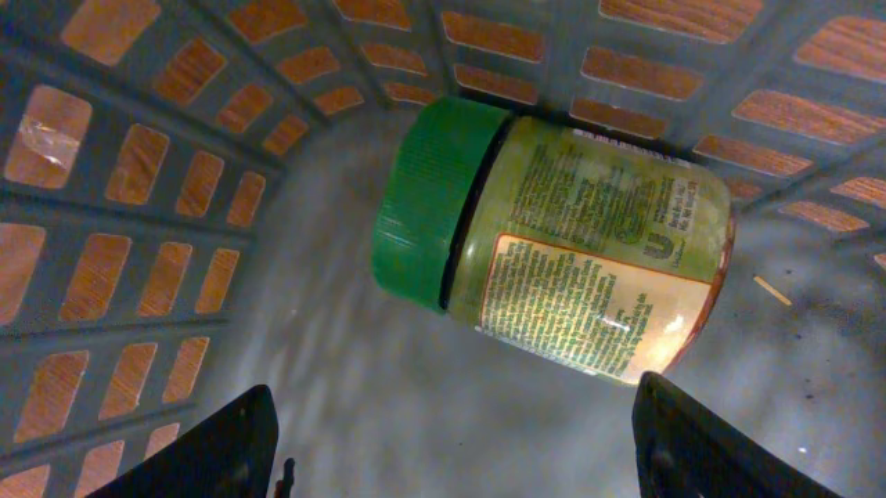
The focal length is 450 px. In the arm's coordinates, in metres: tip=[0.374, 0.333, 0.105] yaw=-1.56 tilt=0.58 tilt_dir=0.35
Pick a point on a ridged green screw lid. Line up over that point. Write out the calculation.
Ridged green screw lid: pixel (450, 136)
Going straight down, the gripper lands at: (485, 354)
Offset right in the image ≈ -0.001 m
Offset up in the image ≈ 0.065 m
Image right, in the arm's axes = (cos(yaw), sin(yaw)) = (cos(-1.56), sin(-1.56)) = (0.011, -1.000)
Image up, in the arm's axes = (-sin(yaw), cos(yaw)) = (1.000, 0.011)
Move = offset right × image right + offset up × image up = -0.001 × (0.011, -1.000) + 0.065 × (1.000, 0.011) = (0.065, 0.002) m
New position = tip + move = (0.374, 0.333) + (0.065, 0.002) = (0.439, 0.335) m
Length of the move = √(0.065² + 0.002²) = 0.065 m
Lined up before the move (within 0.02 m)? 0.065 ≥ 0.02, so no
